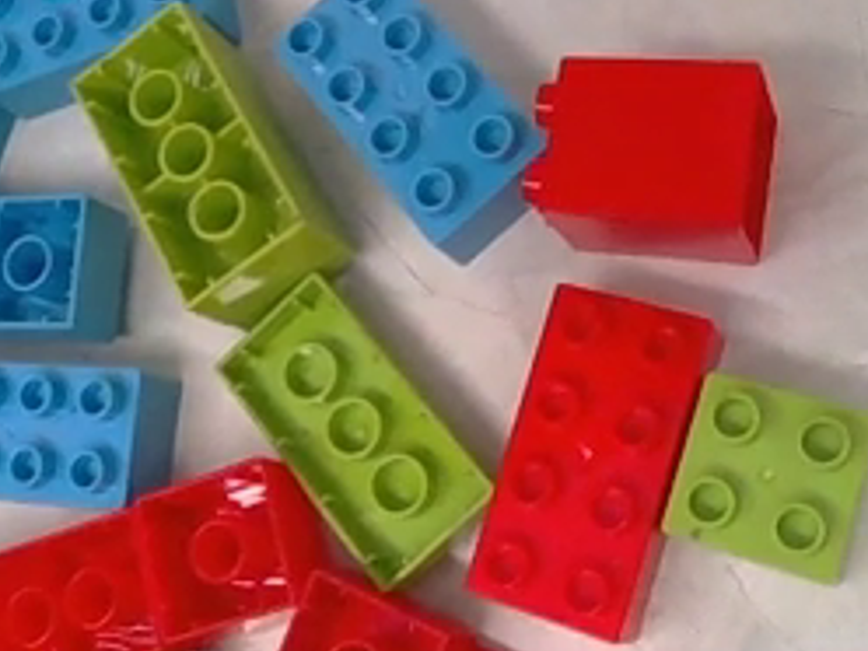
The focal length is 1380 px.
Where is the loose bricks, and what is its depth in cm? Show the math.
Position in the image: (295, 383)
Edges: (298, 478), (415, 383)
Span in the image = sqrt((415 - 298)^2 + (478 - 383)^2) = 151 px
Actual span: about 3.2 cm
Depth = focal length * actual span / span in the image = 1380 * 3.2 / 151 = 29.2 cm
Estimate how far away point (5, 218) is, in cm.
32.6
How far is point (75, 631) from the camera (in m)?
0.297
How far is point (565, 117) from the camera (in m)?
0.266
